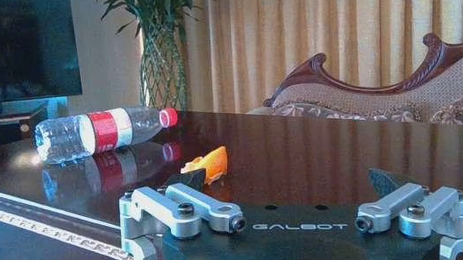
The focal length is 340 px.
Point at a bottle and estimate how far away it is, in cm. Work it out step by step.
Pixel: (83, 135)
Edges: (103, 111), (110, 150)
Size in the image = √((110 - 103)² + (150 - 111)²) = 40 px
Actual size ≈ 5.8 cm
Depth = focal length · actual size / size in the image = 340 · 5.8 / 40 = 49.3 cm
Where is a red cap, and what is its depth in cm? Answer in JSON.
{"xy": [168, 115], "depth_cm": 58.3}
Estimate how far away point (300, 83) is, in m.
1.92
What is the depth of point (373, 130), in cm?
55.0
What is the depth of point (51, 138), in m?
0.45
